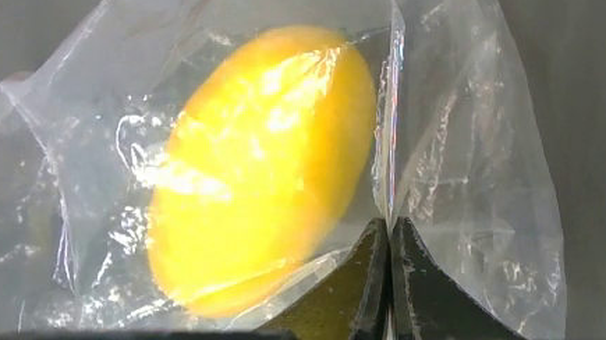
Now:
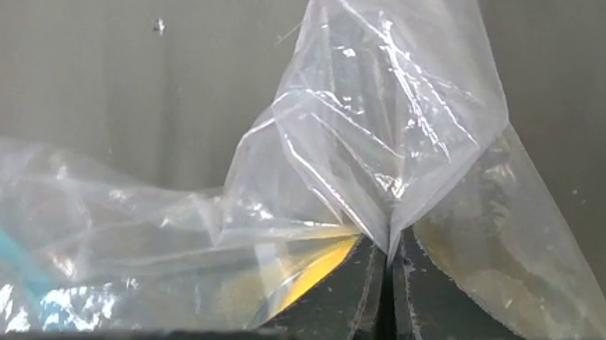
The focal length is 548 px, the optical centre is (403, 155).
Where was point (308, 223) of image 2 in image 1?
hidden
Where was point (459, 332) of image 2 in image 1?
on the gripper
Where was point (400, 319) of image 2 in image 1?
on the gripper
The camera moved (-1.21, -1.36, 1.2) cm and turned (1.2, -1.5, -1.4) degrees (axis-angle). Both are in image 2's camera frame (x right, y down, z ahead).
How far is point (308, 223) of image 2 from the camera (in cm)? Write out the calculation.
In image 1: hidden, so can't triangulate
Estimated depth ~ 18.8 cm
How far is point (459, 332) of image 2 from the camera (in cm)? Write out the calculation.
In image 1: it moves with the camera, so can't triangulate
Estimated depth ~ 7.6 cm
